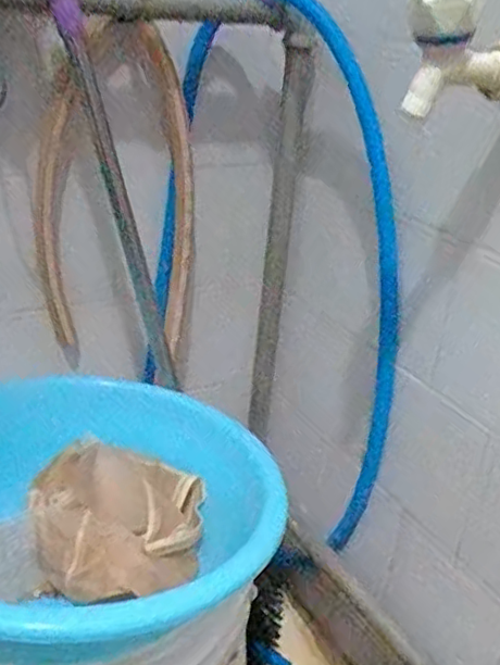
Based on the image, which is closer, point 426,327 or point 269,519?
point 269,519

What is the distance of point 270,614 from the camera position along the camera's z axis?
90.7 centimetres

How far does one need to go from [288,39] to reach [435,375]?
371 millimetres

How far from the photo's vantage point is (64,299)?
751mm

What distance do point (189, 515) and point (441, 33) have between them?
0.457 m

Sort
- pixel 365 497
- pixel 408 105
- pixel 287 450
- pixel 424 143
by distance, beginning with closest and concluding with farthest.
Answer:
pixel 408 105, pixel 424 143, pixel 365 497, pixel 287 450

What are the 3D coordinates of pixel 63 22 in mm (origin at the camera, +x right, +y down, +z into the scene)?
(-162, -269, 566)

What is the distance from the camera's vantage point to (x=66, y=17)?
573 mm

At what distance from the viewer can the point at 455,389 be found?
2.077ft

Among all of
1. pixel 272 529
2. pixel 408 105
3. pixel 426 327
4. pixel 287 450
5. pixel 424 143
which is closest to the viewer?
pixel 408 105

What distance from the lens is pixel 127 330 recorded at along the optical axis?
32.74 inches

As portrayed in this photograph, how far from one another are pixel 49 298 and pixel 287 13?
0.394 m

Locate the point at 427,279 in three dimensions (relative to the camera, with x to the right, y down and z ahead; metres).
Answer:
(0.166, -0.049, 0.621)

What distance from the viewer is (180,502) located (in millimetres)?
639

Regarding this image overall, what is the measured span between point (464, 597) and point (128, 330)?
0.480 metres

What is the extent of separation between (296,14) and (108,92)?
201 millimetres

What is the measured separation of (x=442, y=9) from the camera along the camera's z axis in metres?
0.394

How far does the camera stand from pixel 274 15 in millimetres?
659

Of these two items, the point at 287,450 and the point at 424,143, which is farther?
the point at 287,450

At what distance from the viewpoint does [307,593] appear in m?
0.897

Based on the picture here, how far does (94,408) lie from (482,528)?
1.334ft

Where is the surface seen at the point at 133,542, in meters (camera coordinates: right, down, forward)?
(-0.101, 0.181, 0.573)

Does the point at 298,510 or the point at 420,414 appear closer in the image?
the point at 420,414
